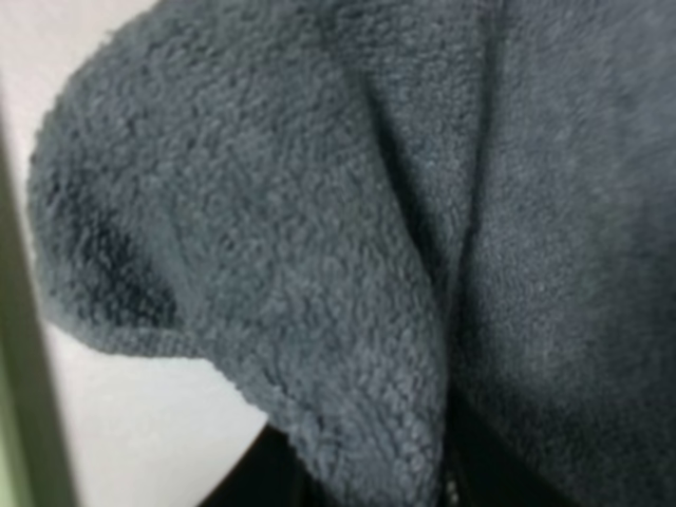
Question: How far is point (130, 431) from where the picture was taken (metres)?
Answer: 0.156 metres

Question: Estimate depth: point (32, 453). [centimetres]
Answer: 15.5 centimetres

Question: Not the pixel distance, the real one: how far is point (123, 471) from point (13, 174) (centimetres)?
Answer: 7.5 centimetres

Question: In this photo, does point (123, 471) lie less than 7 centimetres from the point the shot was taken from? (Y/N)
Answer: N

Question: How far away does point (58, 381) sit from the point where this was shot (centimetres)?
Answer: 15.5 centimetres

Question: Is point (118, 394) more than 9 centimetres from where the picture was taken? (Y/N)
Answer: Y

